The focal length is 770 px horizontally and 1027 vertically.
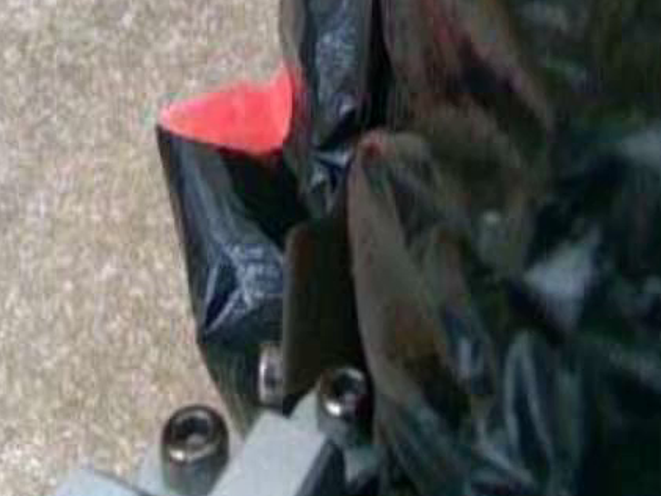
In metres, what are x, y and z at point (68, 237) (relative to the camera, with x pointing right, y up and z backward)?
(-0.115, 0.003, -0.334)

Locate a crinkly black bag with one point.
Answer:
(587, 35)

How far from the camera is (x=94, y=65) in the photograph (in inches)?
13.90

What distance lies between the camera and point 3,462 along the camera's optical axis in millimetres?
311

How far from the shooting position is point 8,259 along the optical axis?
0.329 metres

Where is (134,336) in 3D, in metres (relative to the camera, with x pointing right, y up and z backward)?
(-0.084, -0.028, -0.327)

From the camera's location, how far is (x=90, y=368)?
0.323 metres

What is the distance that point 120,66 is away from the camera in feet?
1.162

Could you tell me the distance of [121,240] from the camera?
0.336 m

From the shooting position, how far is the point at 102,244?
0.335 metres

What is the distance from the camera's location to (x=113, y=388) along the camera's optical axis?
0.322m
